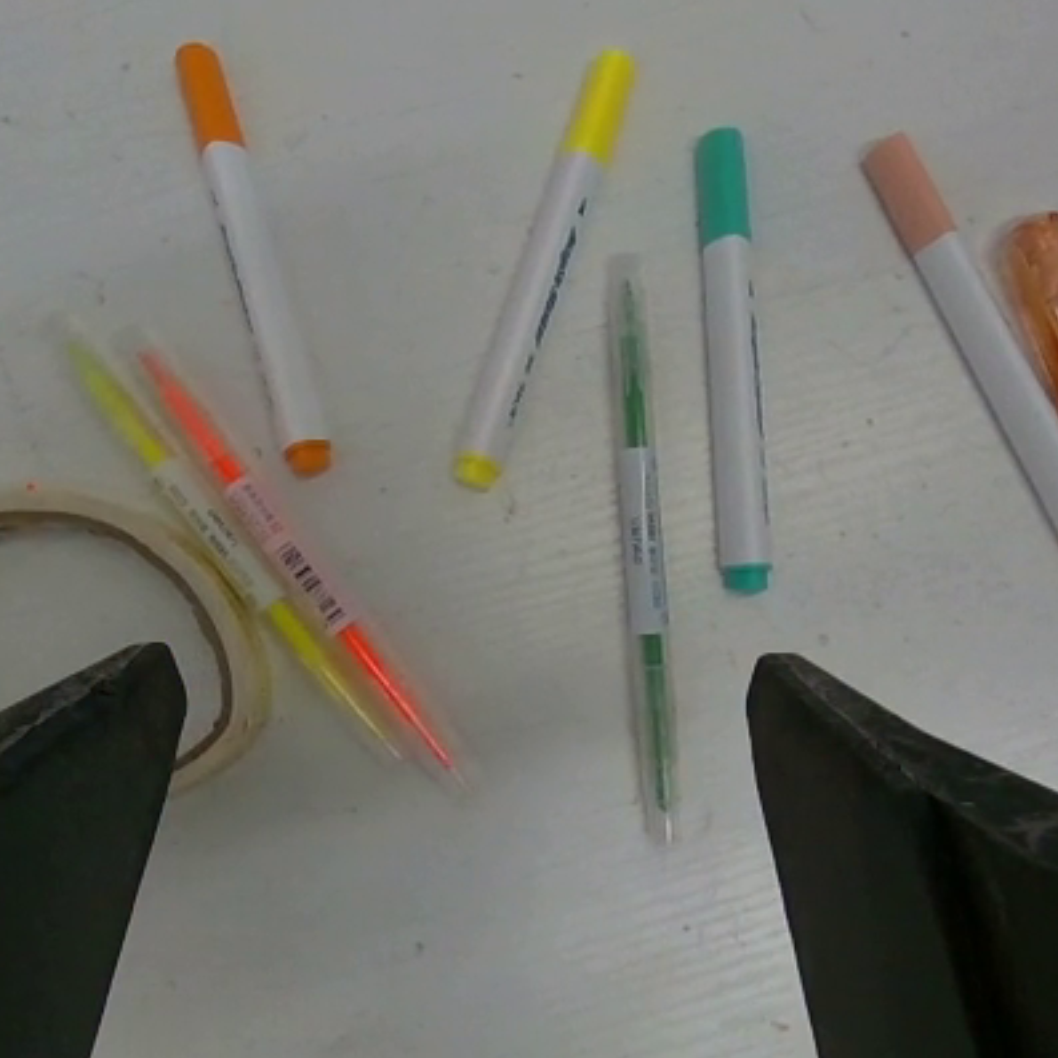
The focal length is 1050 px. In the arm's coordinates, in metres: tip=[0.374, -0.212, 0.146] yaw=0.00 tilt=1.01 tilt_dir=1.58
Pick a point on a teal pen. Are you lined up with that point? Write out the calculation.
Teal pen: at (638, 467)
Where the gripper would land if lowered vertically: (487, 682)
Gap right in the picture ≈ 0.040 m
Gap up in the picture ≈ 0.056 m
Picture right, in the arm's axes = (cos(yaw), sin(yaw)) = (cos(0.00), sin(0.00)) = (1.000, 0.000)
Picture up, in the arm's axes = (-sin(yaw), cos(yaw)) = (0.000, 1.000)
Move = gap right · picture right + gap up · picture up = 0.040 · (1.000, 0.000) + 0.056 · (0.000, 1.000) = (0.040, 0.056) m
Goal = tip + move = (0.374, -0.212) + (0.040, 0.056) = (0.414, -0.156) m
Length of the move = √(0.040² + 0.056²) = 0.069 m
Lined up (within 0.02 m)? 0.069 ≥ 0.02, so no
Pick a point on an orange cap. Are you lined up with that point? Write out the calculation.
Orange cap: at (206, 91)
Where the gripper would land if lowered vertically: (487, 682)
Gap right in the picture ≈ -0.077 m
Gap up in the picture ≈ 0.160 m
Picture right, in the arm's axes = (cos(yaw), sin(yaw)) = (cos(0.00), sin(0.00)) = (1.000, 0.000)
Picture up, in the arm's axes = (-sin(yaw), cos(yaw)) = (0.000, 1.000)
Move = gap right · picture right + gap up · picture up = -0.077 · (1.000, 0.000) + 0.160 · (0.000, 1.000) = (-0.077, 0.160) m
Goal = tip + move = (0.374, -0.212) + (-0.077, 0.160) = (0.297, -0.052) m
Length of the move = √((-0.077)² + 0.160²) = 0.178 m
Lined up (within 0.02 m)? 0.178 ≥ 0.02, so no
